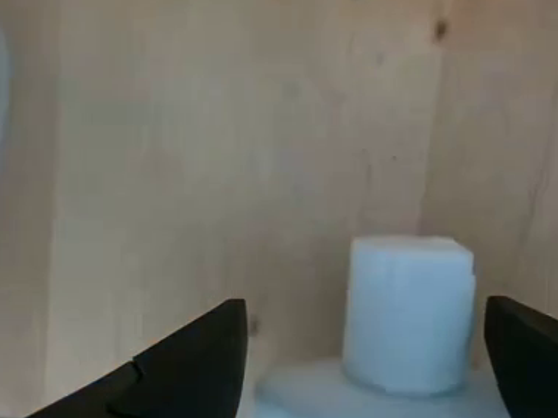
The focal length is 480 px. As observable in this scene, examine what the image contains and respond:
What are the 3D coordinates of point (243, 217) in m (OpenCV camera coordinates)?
(-0.009, 0.002, 0.125)

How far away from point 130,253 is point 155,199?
0.055 feet

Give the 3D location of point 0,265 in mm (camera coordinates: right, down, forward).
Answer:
(-76, 16, 136)

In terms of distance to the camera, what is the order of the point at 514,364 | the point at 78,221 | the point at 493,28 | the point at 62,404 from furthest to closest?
the point at 78,221
the point at 493,28
the point at 514,364
the point at 62,404

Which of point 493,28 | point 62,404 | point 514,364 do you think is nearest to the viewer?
point 62,404

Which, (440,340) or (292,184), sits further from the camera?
(292,184)

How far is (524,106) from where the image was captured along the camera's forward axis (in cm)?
11.1

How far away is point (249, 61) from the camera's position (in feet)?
0.394

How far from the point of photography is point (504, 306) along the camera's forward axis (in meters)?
0.094

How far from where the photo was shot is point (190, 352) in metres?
0.078

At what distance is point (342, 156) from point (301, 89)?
0.064 feet

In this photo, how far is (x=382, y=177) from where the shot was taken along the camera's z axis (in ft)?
0.387

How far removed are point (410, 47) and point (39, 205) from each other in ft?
0.343

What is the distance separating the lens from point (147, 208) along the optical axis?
128 millimetres

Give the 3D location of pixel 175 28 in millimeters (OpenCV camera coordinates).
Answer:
(-25, -44, 122)

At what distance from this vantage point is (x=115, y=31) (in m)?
0.125

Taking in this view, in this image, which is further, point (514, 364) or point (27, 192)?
point (27, 192)

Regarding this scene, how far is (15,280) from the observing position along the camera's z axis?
0.448ft

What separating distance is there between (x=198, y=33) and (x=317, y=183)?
4.7 cm

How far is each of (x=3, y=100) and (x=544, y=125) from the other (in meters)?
0.136

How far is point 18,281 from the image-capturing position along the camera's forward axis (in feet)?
0.448

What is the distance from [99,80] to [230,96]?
0.034 metres

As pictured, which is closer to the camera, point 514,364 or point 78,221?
point 514,364
